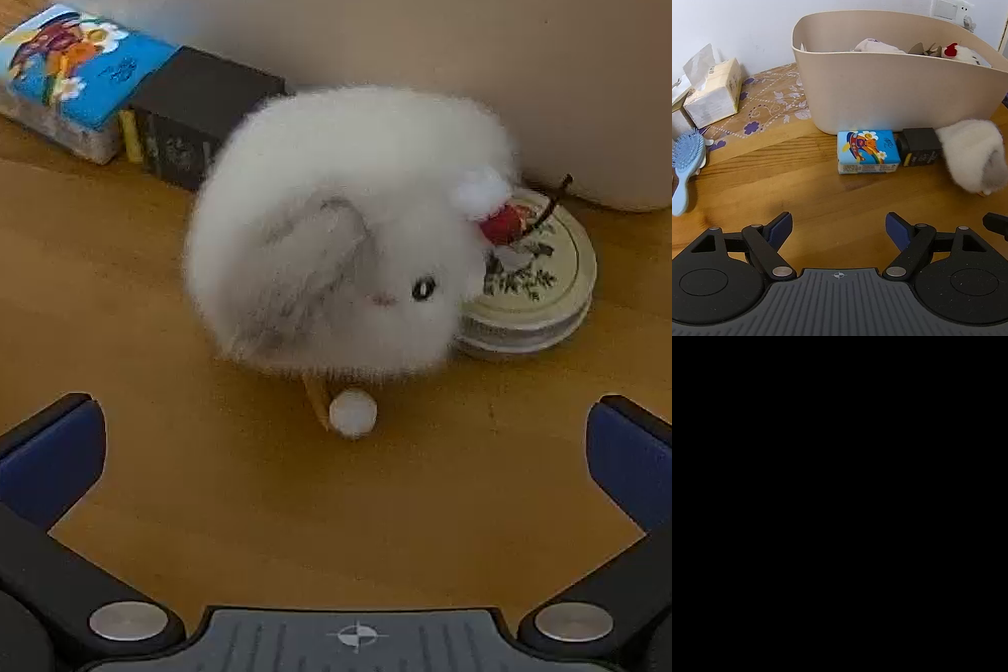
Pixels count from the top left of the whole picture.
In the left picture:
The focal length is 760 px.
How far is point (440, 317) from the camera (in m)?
0.174
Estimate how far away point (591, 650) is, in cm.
5.5
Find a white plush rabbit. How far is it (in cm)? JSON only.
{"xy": [352, 247], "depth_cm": 16.1}
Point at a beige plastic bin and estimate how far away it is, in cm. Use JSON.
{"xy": [362, 4], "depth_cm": 20.7}
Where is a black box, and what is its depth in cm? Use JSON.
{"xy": [195, 120], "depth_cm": 22.1}
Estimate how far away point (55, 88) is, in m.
0.239
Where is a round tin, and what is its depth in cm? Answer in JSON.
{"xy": [539, 292], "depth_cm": 20.0}
